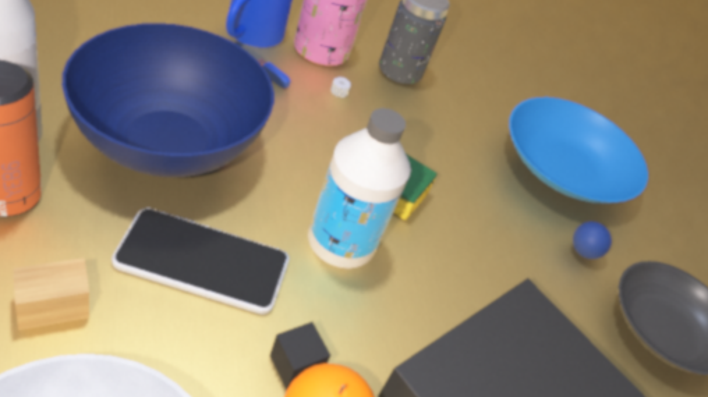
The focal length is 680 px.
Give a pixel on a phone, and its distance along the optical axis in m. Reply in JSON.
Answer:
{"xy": [202, 261], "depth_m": 0.604}

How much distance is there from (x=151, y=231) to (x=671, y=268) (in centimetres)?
52.9

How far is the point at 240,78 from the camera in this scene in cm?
71.9

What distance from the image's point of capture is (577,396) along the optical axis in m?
0.560

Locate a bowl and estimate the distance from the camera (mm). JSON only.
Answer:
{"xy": [577, 151], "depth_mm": 860}

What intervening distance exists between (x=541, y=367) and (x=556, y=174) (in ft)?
1.022

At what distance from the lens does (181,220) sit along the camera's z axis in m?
0.626

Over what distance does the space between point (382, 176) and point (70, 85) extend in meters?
0.306

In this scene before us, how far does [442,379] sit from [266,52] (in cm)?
47.5

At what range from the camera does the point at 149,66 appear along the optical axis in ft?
2.354

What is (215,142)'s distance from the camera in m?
0.705

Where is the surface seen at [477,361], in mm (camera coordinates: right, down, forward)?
(99, 130, 558)

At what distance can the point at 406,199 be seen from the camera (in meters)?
0.690

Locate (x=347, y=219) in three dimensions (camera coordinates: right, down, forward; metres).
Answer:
(-0.006, 0.018, 0.600)

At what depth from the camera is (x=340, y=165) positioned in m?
0.576

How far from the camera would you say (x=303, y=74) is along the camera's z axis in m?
0.828
